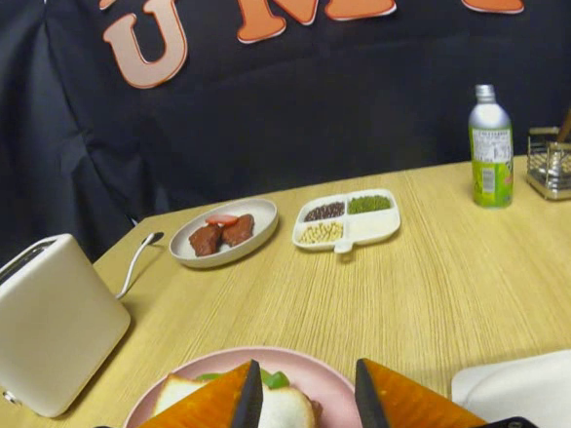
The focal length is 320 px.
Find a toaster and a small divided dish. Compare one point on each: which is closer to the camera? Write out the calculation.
Toaster: pixel (56, 335), depth: about 24.4 cm
Small divided dish: pixel (371, 225), depth: about 43.3 cm
Depths: 24.4 < 43.3
Answer: toaster
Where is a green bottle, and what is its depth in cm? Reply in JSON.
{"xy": [488, 118], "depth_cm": 33.2}
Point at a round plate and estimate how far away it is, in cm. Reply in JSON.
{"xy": [254, 206], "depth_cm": 59.9}
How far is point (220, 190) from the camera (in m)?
0.895
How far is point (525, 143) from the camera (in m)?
0.562
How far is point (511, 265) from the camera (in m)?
0.297
